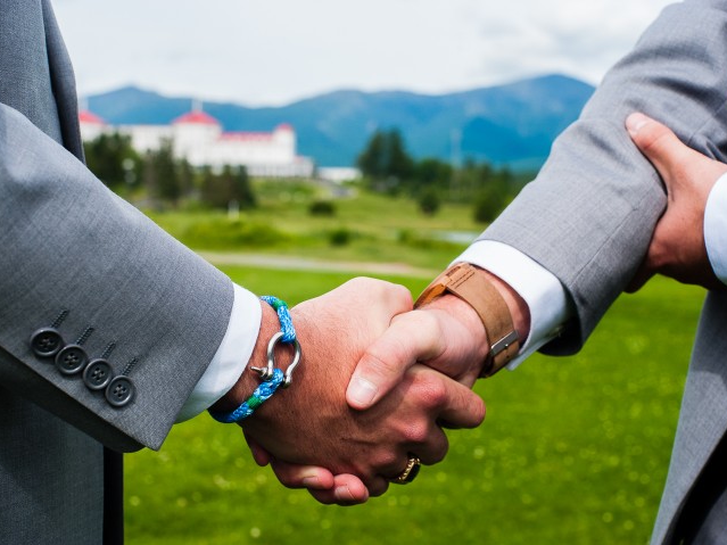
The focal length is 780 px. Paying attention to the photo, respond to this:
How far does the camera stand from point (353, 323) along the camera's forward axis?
2.20m

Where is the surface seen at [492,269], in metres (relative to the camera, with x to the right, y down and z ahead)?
(0.39, -0.01, 2.36)

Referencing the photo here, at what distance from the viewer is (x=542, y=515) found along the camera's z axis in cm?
641

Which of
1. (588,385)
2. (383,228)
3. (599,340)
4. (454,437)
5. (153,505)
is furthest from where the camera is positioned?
(383,228)

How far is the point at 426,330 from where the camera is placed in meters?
2.17

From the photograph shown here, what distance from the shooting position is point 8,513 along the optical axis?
1.56 m

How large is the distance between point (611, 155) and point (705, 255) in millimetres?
415

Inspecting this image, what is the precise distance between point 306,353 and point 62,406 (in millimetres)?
675

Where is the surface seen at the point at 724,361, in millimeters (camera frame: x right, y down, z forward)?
(932, 229, 2043)

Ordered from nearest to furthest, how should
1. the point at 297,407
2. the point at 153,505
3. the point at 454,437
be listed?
the point at 297,407 < the point at 153,505 < the point at 454,437

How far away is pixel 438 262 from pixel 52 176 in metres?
32.7

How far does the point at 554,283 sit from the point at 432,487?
505 cm

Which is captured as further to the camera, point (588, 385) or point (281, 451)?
point (588, 385)

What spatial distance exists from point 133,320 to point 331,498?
0.96 meters

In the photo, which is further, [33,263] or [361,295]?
[361,295]

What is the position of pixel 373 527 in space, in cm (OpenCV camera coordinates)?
(8, 198, 610)

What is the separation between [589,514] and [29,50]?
238 inches

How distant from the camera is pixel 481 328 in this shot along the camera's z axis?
2.33m

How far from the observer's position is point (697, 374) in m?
2.11

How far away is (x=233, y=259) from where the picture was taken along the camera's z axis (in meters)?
32.5

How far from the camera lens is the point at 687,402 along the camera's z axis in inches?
84.5

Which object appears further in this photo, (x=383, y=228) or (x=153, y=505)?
(x=383, y=228)

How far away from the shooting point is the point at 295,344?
75.3 inches
